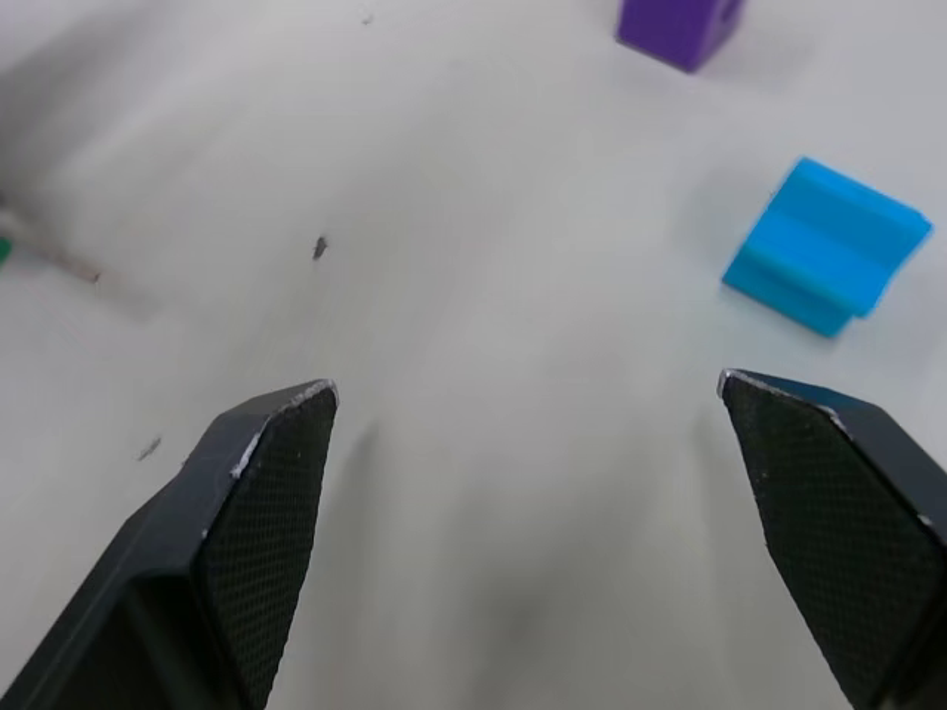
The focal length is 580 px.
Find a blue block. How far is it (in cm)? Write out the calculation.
Position in the image: (827, 266)
Edges: (790, 317), (865, 186)
Size in pixels = √((865 − 790)² + (317 − 186)²) = 151 px
Actual size ≈ 3.1 cm
Depth = focal length × actual size / size in pixels = 580 × 3.1 / 151 = 11.9 cm
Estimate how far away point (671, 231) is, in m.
0.153
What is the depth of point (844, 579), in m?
0.069
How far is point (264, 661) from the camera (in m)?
0.069
